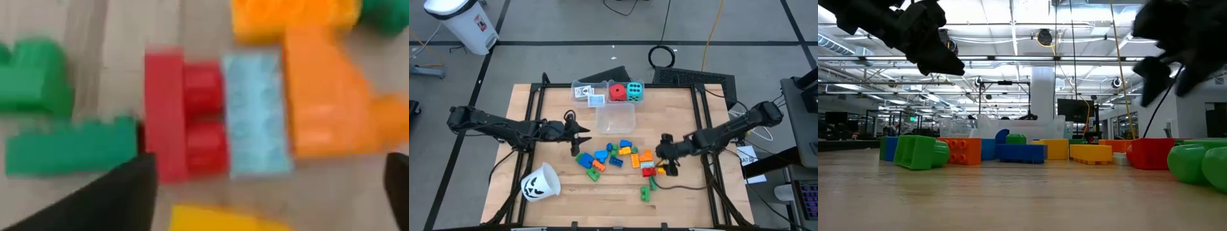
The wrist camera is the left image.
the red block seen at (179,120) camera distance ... 17.8 centimeters.
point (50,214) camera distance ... 7.1 centimeters.
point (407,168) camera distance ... 8.8 centimeters.
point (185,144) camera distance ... 17.9 centimeters.
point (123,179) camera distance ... 8.6 centimeters.
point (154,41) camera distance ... 22.1 centimeters.
